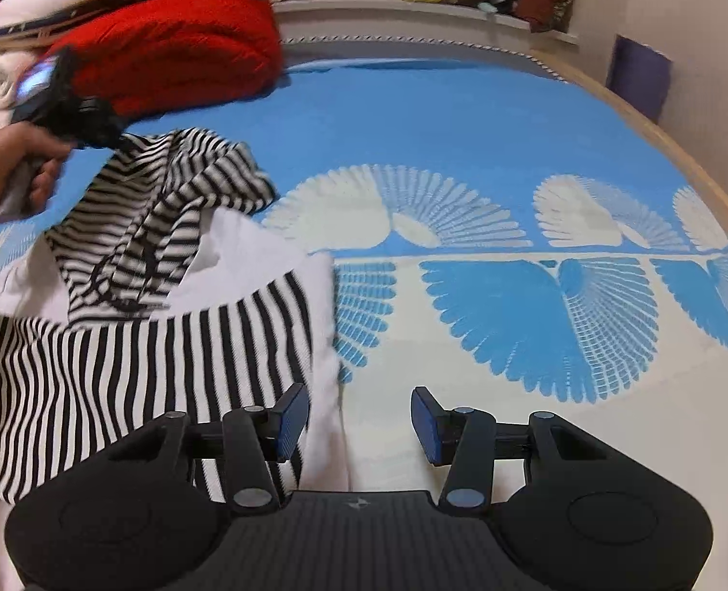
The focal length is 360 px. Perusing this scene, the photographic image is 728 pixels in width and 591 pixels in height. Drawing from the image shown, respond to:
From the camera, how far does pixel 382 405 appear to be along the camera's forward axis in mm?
235

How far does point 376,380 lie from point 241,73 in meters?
0.588

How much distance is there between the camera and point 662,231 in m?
0.370

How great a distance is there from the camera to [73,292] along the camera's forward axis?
276 mm

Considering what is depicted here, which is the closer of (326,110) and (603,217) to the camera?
(603,217)

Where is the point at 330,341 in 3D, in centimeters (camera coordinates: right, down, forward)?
(-2.3, 3.1, 24.2)

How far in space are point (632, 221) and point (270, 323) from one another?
1.515 ft

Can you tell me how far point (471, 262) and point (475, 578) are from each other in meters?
0.303

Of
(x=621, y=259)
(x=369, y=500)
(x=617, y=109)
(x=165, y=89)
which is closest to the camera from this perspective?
(x=369, y=500)

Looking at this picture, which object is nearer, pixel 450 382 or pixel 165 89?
pixel 450 382

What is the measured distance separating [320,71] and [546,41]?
819 millimetres

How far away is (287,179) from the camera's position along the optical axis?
1.319ft

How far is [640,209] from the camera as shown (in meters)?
0.396

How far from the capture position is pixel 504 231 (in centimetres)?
34.9

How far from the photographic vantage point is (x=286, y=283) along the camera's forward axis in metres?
0.268

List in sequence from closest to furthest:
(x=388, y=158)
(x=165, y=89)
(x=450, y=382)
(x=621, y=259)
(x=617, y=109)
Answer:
(x=450, y=382)
(x=621, y=259)
(x=388, y=158)
(x=165, y=89)
(x=617, y=109)

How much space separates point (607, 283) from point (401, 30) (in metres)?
0.978

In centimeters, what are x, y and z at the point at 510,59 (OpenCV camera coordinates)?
(43.4, -70.9, 83.7)

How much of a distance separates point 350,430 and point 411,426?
0.041m

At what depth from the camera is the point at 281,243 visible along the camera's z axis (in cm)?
29.7

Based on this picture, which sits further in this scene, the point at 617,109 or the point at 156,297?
the point at 617,109

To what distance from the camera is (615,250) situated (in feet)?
1.115

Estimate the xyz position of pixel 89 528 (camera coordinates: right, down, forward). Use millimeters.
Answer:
(-46, 38, 37)
